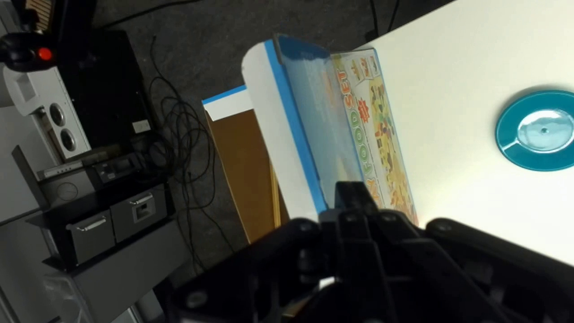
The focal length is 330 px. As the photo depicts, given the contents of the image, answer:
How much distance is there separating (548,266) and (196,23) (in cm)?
194.6

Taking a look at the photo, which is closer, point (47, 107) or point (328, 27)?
point (328, 27)

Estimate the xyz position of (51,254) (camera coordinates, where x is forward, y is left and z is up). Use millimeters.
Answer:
(2132, 1530, -602)

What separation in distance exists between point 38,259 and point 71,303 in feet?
1.92

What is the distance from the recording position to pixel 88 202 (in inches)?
84.54

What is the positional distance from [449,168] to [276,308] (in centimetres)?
43.3

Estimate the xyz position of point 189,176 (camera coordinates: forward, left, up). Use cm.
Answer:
(224.5, 67.2, -9.8)

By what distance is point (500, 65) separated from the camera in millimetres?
400

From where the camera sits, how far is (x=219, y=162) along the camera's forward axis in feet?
6.74

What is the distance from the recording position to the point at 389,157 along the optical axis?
16.28 inches

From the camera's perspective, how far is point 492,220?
1.521ft

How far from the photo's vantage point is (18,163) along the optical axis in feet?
6.96

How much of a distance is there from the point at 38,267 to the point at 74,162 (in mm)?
822

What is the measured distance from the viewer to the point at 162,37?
1967 millimetres

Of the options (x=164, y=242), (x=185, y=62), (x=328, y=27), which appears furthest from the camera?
(x=164, y=242)

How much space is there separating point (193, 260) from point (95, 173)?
3.121 feet

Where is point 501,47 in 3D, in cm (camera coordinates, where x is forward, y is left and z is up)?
(39.4, -25.6, 13.7)

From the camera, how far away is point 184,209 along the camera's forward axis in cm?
239.9

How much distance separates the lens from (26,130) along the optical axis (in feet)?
7.86

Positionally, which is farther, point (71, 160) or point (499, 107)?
point (71, 160)

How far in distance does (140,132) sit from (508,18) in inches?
84.27

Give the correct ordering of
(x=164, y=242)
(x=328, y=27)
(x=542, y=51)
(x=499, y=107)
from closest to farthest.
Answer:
(x=542, y=51), (x=499, y=107), (x=328, y=27), (x=164, y=242)

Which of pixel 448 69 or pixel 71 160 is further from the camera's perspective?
pixel 71 160
